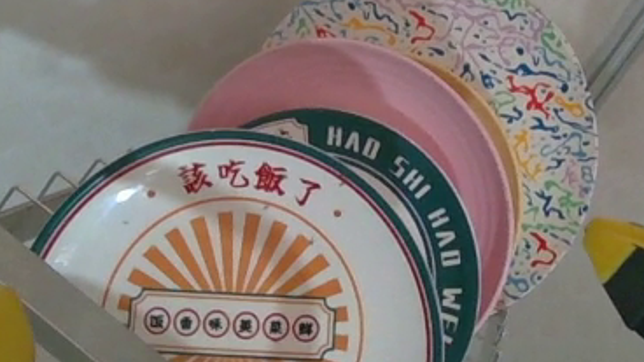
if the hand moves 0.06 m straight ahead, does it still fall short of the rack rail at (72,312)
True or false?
true

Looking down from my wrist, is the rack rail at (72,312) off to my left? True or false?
true

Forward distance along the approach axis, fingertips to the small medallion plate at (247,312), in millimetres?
143 mm

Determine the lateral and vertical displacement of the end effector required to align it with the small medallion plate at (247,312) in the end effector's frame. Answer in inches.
2.1 in to the left, then 5.7 in down

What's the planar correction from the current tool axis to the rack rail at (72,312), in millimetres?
96 mm to the left, then 89 mm down

